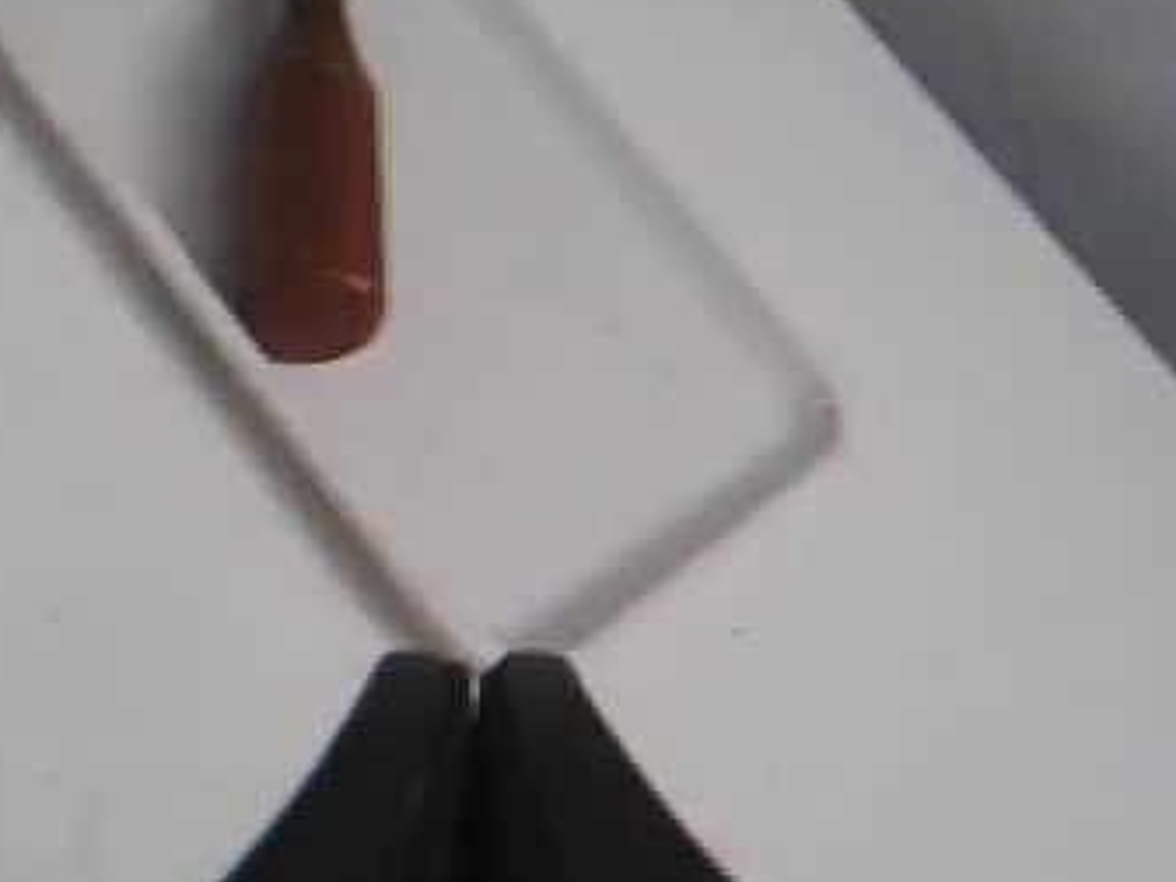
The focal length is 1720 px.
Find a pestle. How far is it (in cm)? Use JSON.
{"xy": [309, 173], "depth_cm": 36.6}
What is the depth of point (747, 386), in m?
0.477
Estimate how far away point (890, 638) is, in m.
0.446
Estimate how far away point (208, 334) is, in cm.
34.6
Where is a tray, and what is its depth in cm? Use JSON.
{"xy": [663, 456], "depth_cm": 43.3}
